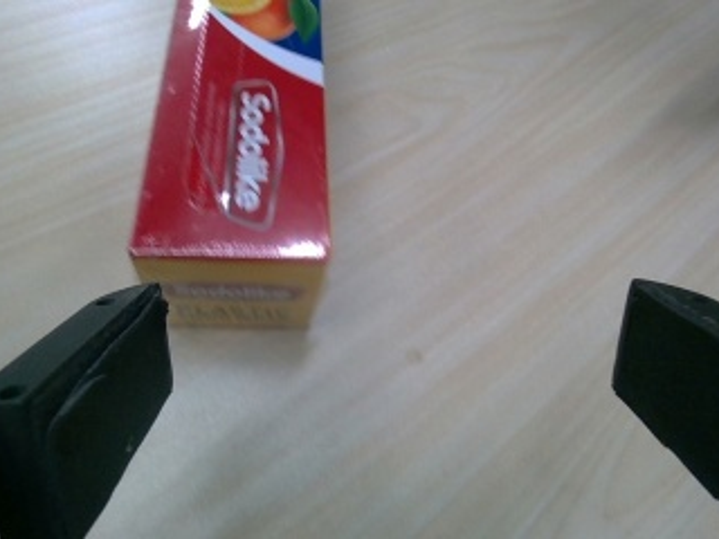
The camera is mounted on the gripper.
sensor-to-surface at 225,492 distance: 14.6 cm
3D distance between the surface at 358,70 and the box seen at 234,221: 14.8 cm
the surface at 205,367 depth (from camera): 16.2 cm
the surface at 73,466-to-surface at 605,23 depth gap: 25.0 cm
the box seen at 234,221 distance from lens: 12.9 cm
